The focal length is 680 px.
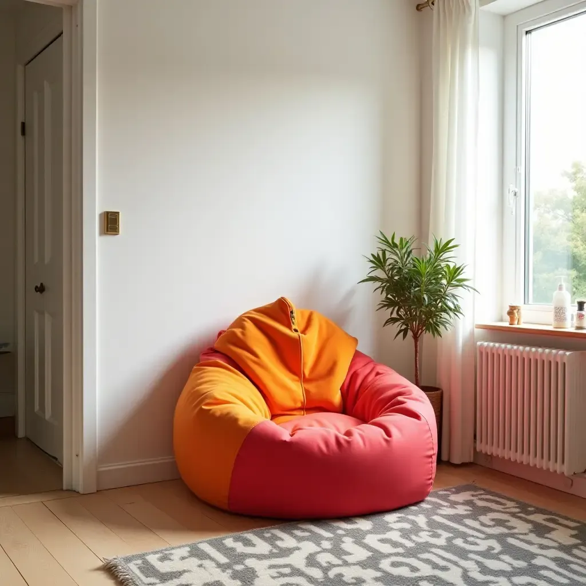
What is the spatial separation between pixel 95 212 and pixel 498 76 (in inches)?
90.7

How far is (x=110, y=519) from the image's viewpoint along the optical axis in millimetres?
2736

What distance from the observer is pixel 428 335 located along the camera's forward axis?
3.91 m

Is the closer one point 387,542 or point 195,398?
point 387,542

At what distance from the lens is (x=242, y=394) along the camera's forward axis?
3070 mm

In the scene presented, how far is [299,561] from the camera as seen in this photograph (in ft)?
7.52

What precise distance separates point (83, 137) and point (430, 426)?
2.00 m

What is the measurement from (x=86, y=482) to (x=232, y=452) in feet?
2.71

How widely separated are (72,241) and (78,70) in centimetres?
77

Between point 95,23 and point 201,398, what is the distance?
175 centimetres

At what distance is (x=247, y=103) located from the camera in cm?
349

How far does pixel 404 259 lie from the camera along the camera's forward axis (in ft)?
12.0

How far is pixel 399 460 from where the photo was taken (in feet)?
9.11

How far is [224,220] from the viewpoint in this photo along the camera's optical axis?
3451mm

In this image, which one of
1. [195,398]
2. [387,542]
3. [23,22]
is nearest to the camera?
[387,542]

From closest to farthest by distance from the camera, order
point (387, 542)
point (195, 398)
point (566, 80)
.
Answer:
point (387, 542) < point (195, 398) < point (566, 80)

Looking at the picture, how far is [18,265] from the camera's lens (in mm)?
4289

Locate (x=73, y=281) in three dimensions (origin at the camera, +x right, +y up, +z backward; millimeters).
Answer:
(-1008, 54, -3133)

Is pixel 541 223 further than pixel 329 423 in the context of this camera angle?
Yes

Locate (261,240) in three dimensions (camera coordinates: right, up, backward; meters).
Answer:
(-0.17, 0.28, -3.55)

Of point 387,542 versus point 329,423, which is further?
point 329,423

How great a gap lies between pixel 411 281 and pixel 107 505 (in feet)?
5.95

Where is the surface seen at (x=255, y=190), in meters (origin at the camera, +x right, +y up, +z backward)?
(-0.19, 0.53, -3.53)
